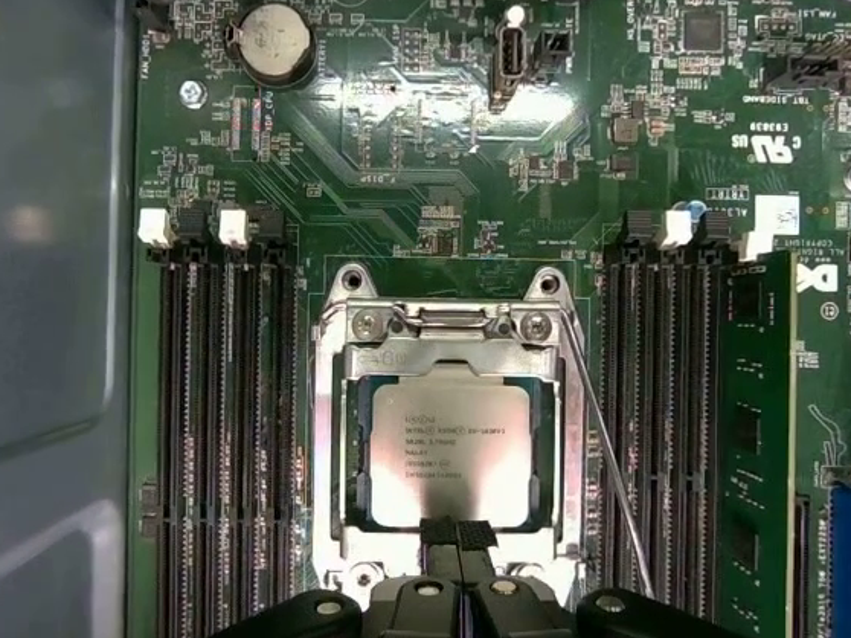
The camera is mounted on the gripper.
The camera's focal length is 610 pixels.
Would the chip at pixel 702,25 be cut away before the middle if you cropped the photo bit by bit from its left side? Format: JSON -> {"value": "no"}
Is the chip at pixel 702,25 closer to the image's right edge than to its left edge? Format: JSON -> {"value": "yes"}
